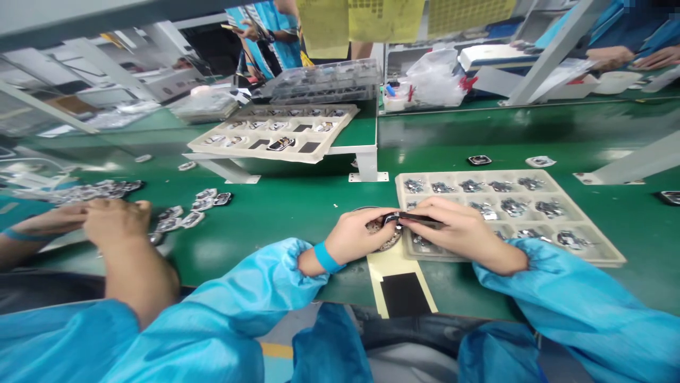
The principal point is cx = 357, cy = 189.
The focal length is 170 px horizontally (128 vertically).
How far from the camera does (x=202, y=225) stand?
0.39 metres

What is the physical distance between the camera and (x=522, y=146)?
770mm

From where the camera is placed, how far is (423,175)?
37.5cm

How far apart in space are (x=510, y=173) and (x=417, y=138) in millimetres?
486

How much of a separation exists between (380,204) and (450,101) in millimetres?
579

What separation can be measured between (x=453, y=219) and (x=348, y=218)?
138 millimetres

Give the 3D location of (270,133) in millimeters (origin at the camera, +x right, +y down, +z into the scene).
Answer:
(-170, -146, 322)

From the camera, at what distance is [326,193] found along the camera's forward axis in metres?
0.41

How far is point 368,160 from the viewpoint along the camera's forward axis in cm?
33.4

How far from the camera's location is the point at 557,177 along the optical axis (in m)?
0.88

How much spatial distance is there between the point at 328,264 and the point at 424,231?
15.0 cm

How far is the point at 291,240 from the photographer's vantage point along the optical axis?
271 millimetres

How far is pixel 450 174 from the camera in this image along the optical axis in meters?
0.37

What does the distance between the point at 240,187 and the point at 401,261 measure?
469mm

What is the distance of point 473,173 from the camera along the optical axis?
0.36 metres

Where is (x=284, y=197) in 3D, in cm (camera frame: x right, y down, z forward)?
(-18.3, 2.6, 41.7)

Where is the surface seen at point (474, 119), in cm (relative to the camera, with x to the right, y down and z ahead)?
(47.4, -37.5, 66.4)
